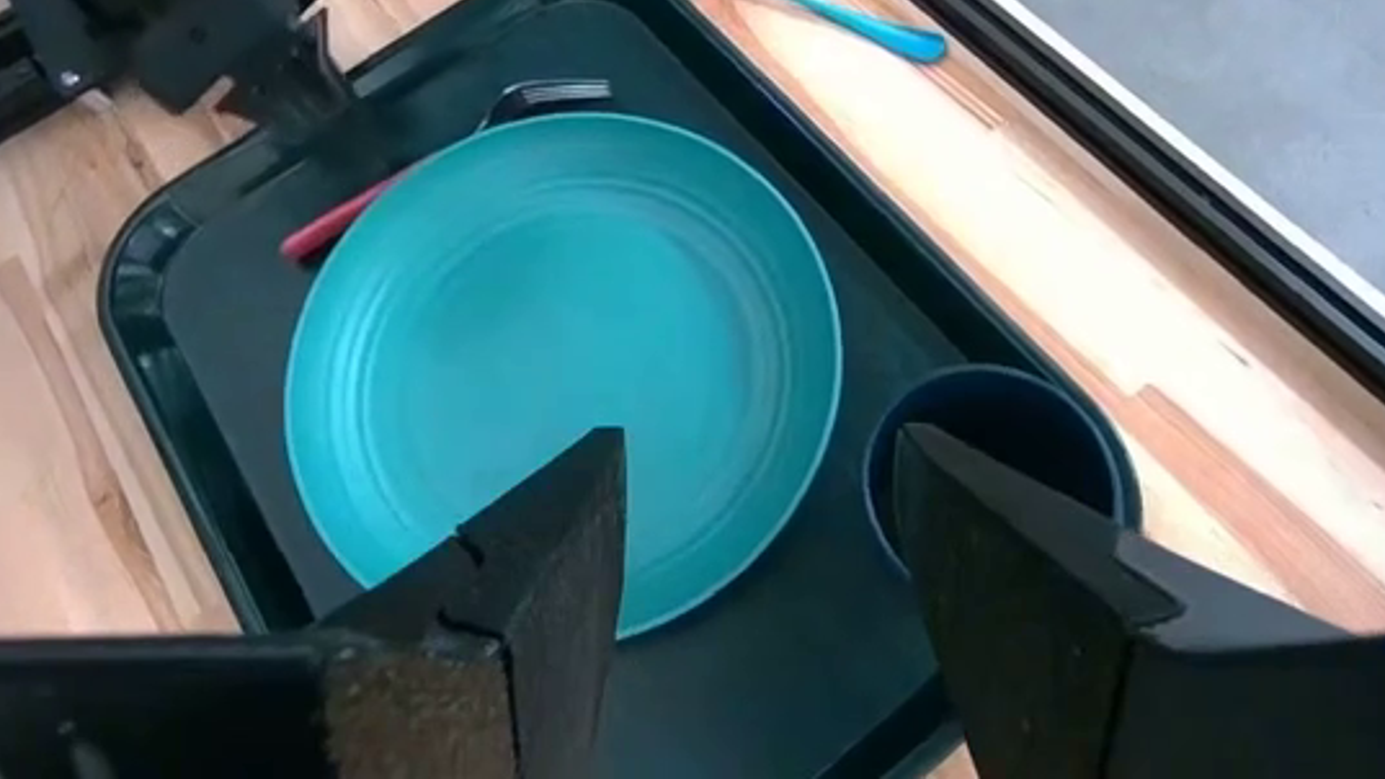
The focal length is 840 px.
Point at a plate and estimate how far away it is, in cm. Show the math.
Position in the image: (576, 279)
Edge pixels: (304, 312), (833, 417)
Size in the image = sqrt((833 - 304)^2 + (417 - 312)^2) = 539 px
Physical size ≈ 25.5 cm
Distance = focal length * physical size / size in the image = 840 * 25.5 / 539 = 39.7 cm
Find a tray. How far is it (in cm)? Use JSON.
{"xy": [782, 687], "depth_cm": 35.1}
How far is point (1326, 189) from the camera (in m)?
1.413
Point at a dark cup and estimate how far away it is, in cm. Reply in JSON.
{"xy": [994, 406], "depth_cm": 31.0}
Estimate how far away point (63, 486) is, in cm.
41.2
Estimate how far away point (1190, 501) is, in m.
0.367
